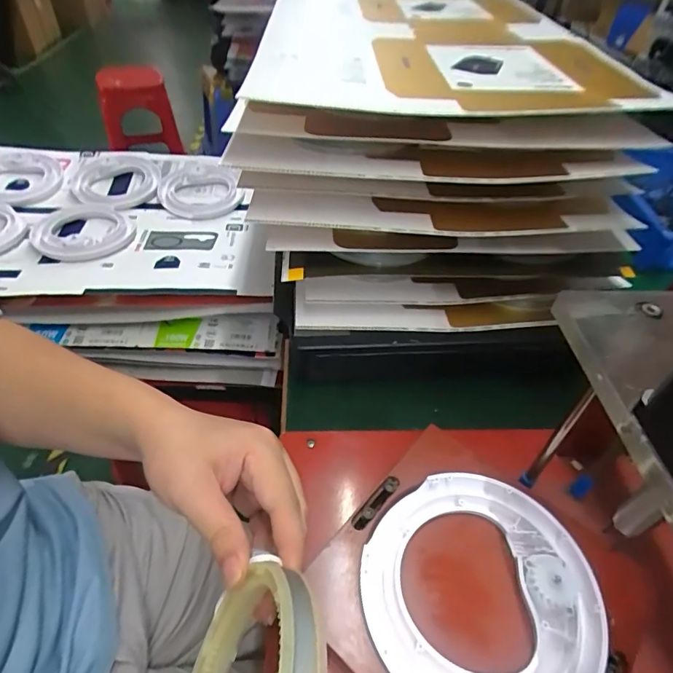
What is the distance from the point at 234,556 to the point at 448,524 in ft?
0.44

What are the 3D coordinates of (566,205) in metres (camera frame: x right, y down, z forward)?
(0.183, -0.104, 0.356)

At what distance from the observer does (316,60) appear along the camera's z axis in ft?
2.04

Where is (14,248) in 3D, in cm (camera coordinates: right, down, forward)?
(-43.3, -11.8, 60.0)

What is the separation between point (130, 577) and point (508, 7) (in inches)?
28.32

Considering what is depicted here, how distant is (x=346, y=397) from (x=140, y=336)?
33.3cm

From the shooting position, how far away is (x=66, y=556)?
1.457 feet

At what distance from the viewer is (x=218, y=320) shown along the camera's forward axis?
64.5 cm

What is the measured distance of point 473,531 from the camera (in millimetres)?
285

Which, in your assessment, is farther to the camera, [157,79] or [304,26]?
[157,79]

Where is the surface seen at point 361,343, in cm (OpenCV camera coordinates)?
(2.3, 0.6, 40.1)

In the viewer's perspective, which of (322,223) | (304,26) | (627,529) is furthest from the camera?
(304,26)

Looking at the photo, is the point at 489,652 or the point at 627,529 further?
the point at 489,652

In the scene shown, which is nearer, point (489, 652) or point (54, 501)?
point (489, 652)

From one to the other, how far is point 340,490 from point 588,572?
17.6 cm

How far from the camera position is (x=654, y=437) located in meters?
0.15

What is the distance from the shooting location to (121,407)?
1.074 feet

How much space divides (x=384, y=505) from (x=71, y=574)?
0.34 m

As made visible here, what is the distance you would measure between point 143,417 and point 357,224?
0.21 metres

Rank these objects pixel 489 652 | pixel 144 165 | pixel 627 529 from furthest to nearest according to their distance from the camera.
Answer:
1. pixel 144 165
2. pixel 489 652
3. pixel 627 529

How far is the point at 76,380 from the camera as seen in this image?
0.35 metres

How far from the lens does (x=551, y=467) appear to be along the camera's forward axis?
0.35 metres

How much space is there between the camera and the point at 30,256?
1.928 ft
